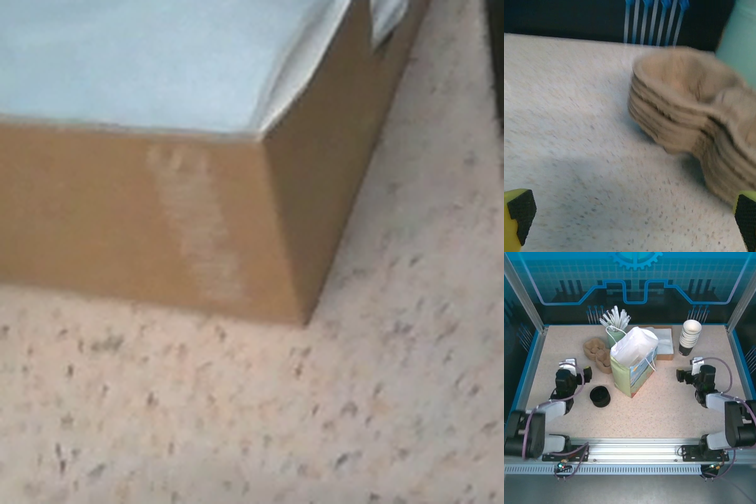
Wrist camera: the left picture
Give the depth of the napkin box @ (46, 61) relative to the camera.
240 mm
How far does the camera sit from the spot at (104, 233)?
230 mm
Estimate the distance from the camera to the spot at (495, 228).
246 mm
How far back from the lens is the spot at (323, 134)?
224 mm
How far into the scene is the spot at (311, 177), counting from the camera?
221 mm
